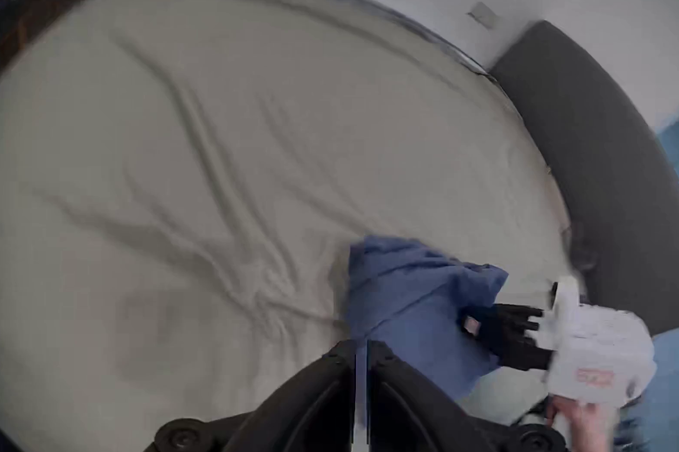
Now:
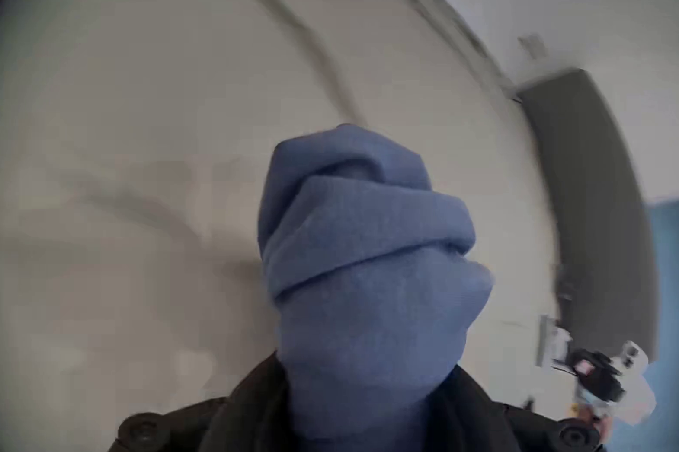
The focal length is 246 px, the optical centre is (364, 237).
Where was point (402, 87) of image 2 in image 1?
[269, 65]
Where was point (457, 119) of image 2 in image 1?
[354, 80]
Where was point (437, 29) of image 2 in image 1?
[350, 18]
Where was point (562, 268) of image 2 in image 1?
[572, 233]
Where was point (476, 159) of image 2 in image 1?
[385, 111]
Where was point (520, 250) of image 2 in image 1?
[486, 207]
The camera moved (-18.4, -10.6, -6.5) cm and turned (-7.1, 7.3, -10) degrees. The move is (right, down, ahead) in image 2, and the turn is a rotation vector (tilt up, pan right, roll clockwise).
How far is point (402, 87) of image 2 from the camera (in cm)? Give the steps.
In image 1: (269, 65)
Lens distortion: too large to triangulate
Estimated depth ~ 31.1 cm
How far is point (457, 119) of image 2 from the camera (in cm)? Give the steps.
In image 1: (354, 80)
Lens distortion: too large to triangulate
Estimated depth ~ 40.7 cm
